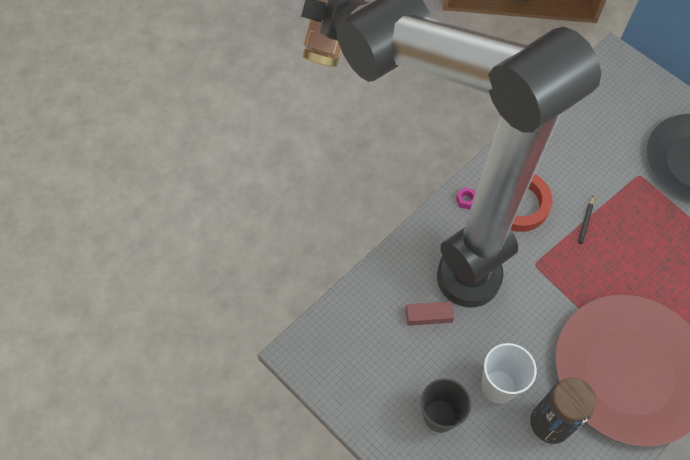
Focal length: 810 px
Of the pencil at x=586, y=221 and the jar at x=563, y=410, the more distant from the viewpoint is the pencil.
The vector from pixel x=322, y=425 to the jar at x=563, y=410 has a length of 108 centimeters.
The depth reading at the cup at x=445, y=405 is 126 centimeters.
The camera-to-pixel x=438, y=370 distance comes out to 128 centimeters.
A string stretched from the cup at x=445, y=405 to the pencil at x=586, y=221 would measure 41 centimeters.
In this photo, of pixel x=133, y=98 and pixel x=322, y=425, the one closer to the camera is pixel x=322, y=425.
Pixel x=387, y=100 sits 257 centimeters from the camera.
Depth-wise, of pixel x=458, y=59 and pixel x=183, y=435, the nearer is pixel x=458, y=59.
